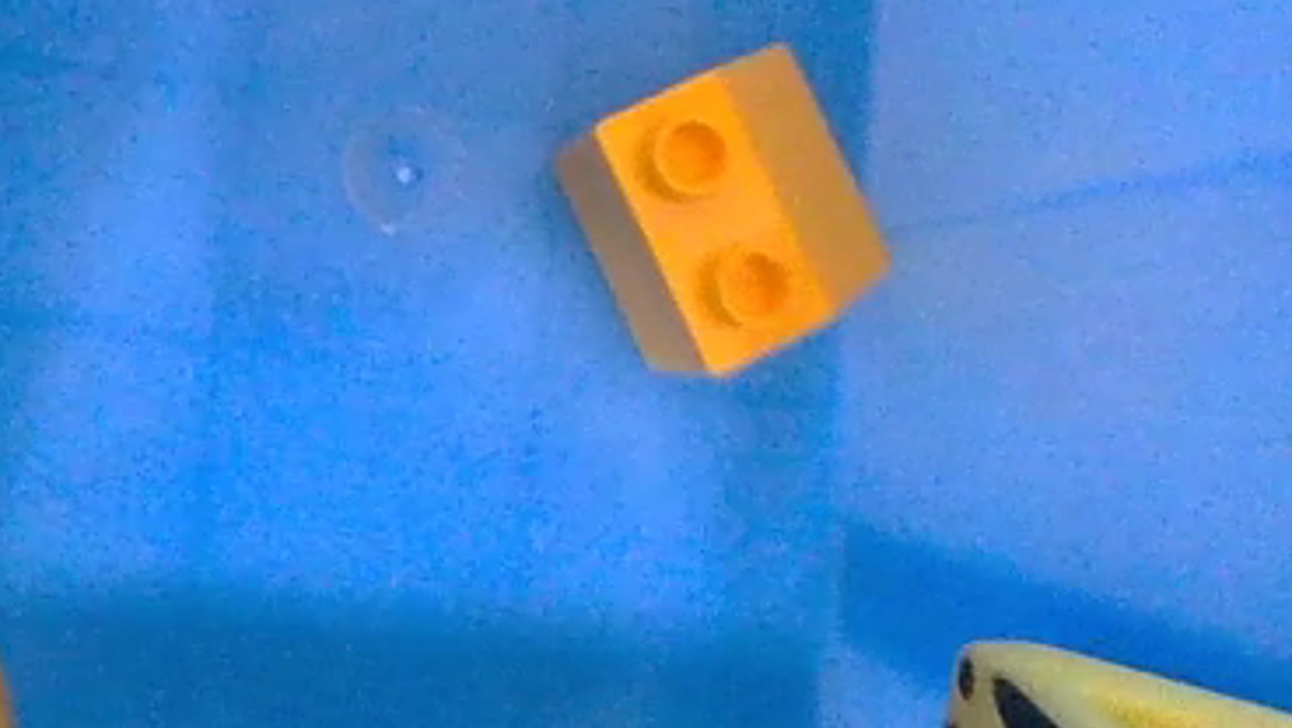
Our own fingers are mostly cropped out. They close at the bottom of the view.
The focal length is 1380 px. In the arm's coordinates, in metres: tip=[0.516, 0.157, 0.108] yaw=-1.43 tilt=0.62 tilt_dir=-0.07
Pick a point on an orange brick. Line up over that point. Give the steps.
Orange brick: at (723, 208)
Spot straight below the gripper: (382, 571)
Error right in the image ~ 0.036 m
Error up in the image ~ 0.042 m
Image right, in the arm's axes = (cos(yaw), sin(yaw)) = (cos(-1.43), sin(-1.43)) = (0.140, -0.990)
Image up, in the arm's axes = (-sin(yaw), cos(yaw)) = (0.990, 0.140)
Move = error right * image right + error up * image up = 0.036 * (0.140, -0.990) + 0.042 * (0.990, 0.140) = (0.047, -0.030) m
Target = tip + move = (0.516, 0.157) + (0.047, -0.030) = (0.563, 0.127) m
Length of the move = sqrt(0.047**2 + (-0.030)**2) = 0.056 m
Lined up before moving (within 0.02 m)? 0.056 >= 0.02, so no
